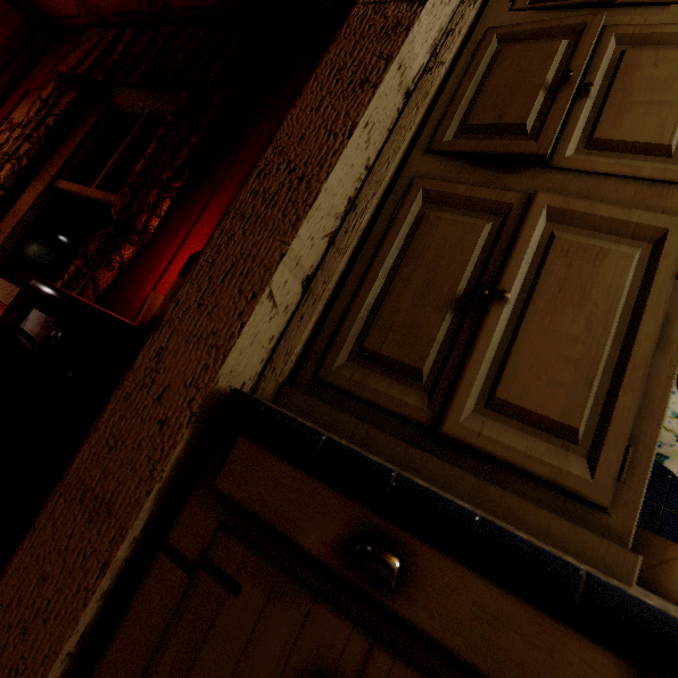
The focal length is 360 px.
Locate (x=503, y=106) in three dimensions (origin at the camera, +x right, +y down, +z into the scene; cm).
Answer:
(42, -60, 93)

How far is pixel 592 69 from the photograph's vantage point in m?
0.90

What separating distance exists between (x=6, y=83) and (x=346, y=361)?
15.1 feet

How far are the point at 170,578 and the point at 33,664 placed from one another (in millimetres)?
267

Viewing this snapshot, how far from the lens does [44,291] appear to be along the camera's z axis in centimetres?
120

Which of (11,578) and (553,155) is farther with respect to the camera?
(553,155)

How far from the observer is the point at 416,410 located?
74cm

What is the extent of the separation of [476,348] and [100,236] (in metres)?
1.97

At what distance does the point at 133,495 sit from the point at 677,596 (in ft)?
3.40

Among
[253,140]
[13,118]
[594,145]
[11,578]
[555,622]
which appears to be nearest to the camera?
[555,622]

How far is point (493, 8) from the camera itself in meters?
1.10

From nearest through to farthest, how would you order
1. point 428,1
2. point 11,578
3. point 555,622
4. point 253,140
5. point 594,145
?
1. point 555,622
2. point 11,578
3. point 594,145
4. point 428,1
5. point 253,140

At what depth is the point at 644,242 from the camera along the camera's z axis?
73 cm

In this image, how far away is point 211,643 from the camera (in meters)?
0.57

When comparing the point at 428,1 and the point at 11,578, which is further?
the point at 428,1

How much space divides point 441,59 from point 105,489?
4.52 ft

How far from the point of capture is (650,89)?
2.73ft

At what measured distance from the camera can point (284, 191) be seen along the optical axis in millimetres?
846

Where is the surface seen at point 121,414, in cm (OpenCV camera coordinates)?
(-45, 16, 76)

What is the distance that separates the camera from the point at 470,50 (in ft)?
3.50

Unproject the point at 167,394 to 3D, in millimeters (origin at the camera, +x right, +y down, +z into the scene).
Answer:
(-346, 111, 744)

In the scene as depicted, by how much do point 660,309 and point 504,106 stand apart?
24.7 inches
